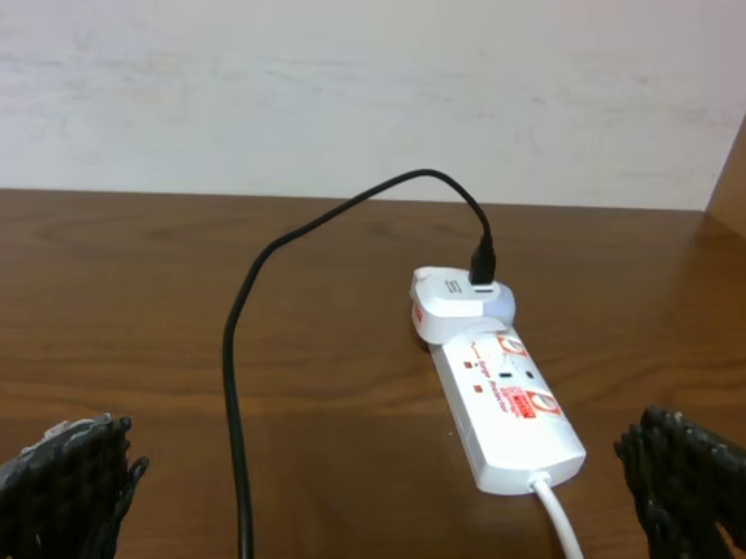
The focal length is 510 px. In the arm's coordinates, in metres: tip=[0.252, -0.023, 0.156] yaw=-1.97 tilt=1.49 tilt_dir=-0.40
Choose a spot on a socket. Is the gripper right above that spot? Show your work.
Socket: at (504, 388)
Where the gripper would land: below the image
Gap right in the image ≈ 0.091 m
Gap up in the image ≈ 0.173 m
Image right, in the arm's axes = (cos(yaw), sin(yaw)) = (cos(-1.97), sin(-1.97)) = (-0.389, -0.921)
Image up, in the arm's axes = (-sin(yaw), cos(yaw)) = (0.921, -0.389)
Move = gap right × image right + gap up × image up = 0.091 × (-0.389, -0.921) + 0.173 × (0.921, -0.389) = (0.124, -0.151) m
New position = tip + move = (0.252, -0.023) + (0.124, -0.151) = (0.376, -0.174) m
Length of the move = √(0.124² + (-0.151)²) = 0.195 m
Lined up (within 0.02 m)? 0.195 ≥ 0.02, so no
